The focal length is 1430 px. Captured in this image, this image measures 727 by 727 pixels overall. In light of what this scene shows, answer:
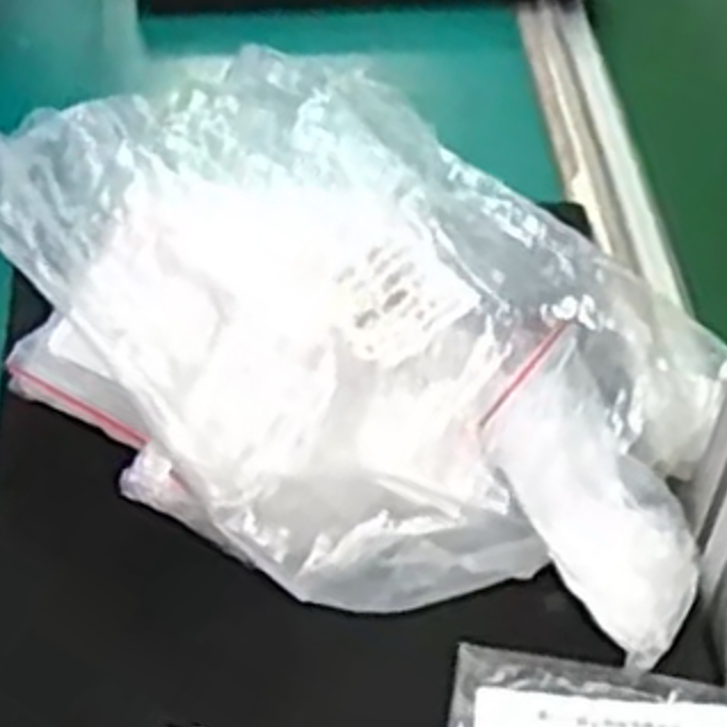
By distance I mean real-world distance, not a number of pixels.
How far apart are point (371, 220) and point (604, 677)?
7.47 inches

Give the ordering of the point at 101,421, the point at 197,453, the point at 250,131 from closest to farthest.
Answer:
1. the point at 197,453
2. the point at 101,421
3. the point at 250,131

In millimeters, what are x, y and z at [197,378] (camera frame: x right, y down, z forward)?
(-57, 5, 491)

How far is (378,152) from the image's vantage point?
574 mm

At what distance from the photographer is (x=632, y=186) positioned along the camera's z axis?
2.296 feet

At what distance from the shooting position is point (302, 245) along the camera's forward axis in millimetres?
530

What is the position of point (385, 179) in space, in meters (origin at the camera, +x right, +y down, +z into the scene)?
(0.008, -0.071, 0.561)

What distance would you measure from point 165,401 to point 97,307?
5.0 centimetres

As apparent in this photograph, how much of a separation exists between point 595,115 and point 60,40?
28.2 centimetres

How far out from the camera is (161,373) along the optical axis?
0.489 meters

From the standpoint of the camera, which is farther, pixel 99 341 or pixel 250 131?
pixel 250 131

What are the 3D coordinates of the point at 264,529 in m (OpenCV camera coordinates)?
(-0.031, 0.052, 0.444)

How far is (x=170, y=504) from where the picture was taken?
486mm

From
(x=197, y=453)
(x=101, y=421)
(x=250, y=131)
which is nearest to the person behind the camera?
(x=197, y=453)

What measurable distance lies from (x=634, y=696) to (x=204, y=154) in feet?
0.856

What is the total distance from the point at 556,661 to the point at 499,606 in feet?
0.089

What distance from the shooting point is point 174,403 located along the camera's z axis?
1.577 ft

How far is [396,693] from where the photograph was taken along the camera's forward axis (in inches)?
18.15

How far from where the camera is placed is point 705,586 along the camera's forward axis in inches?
19.05

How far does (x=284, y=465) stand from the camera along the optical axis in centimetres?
46.7

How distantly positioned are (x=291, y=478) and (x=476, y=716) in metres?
0.097

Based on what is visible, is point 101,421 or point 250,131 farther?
point 250,131

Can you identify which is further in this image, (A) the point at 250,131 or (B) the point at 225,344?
(A) the point at 250,131
